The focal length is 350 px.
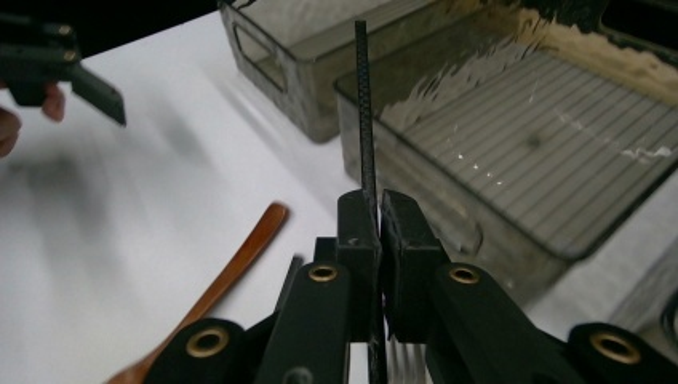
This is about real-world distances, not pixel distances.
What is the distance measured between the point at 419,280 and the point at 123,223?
0.25 m

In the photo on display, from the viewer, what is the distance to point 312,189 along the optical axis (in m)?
0.26

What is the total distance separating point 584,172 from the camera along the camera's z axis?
241mm

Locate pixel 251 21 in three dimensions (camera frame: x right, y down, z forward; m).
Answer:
(-0.065, -0.128, 0.261)

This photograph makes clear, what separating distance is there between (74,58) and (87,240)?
0.404 feet

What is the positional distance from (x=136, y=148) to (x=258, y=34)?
14.7cm

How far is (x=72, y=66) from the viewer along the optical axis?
0.706 feet

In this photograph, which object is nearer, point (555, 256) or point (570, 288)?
point (555, 256)

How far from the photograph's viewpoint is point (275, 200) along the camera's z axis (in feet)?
0.82

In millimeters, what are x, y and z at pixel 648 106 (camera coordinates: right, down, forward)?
(247, -68, 275)

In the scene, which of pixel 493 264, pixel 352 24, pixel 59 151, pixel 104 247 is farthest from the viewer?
pixel 352 24

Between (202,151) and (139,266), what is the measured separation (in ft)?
0.35

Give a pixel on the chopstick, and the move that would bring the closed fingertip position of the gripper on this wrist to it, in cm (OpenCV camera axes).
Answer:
(363,104), offset (0.0, -3.8, 1.4)

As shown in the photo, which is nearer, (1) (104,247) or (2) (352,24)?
(1) (104,247)

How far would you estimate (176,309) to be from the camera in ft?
0.68

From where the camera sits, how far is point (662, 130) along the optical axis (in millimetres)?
257

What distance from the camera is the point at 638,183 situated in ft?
0.76

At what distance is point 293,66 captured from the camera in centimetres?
23.3
